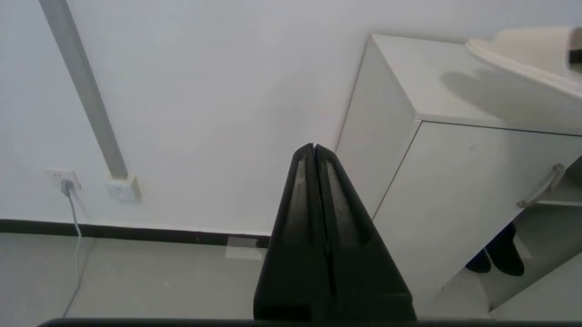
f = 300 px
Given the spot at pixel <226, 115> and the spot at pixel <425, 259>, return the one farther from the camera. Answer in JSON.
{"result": "spot at pixel <226, 115>"}
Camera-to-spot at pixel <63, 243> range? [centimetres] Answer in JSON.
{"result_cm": 101.8}
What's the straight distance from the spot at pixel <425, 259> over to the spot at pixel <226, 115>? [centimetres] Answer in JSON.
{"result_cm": 53.3}
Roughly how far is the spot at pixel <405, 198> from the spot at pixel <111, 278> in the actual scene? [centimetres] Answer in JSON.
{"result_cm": 96.7}
